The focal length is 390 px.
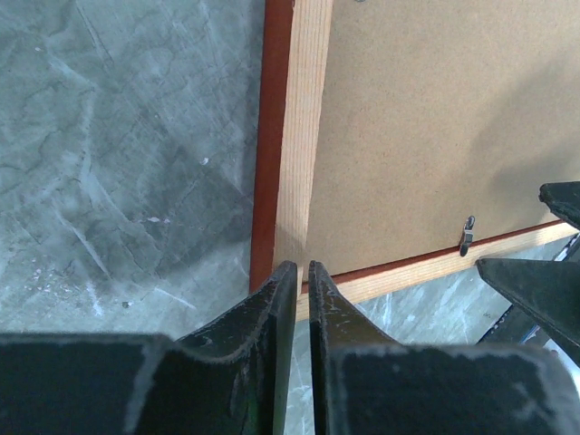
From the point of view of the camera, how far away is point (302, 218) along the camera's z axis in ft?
0.485

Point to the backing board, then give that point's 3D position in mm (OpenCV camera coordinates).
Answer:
(442, 109), at (69, -49, 172)

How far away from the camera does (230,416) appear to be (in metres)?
0.056

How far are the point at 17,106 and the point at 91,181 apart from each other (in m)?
0.027

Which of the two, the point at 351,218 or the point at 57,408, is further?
the point at 351,218

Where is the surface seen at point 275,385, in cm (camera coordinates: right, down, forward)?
(-0.3, 3.8, 8.9)

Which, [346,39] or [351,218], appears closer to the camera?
[346,39]

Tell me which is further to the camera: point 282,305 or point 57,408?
point 282,305

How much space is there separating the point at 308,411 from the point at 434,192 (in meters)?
0.147

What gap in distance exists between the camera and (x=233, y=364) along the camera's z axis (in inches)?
1.85

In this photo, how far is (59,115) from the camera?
11.4cm

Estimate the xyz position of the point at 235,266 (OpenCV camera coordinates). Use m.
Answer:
(-0.022, 0.020, 0.164)

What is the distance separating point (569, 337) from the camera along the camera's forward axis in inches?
7.84

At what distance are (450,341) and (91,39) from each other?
29.3 cm

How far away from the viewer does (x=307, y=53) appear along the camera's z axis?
0.404ft

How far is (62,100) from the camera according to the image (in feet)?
0.371

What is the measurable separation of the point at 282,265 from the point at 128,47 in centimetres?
8.1

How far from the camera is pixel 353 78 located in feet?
0.467
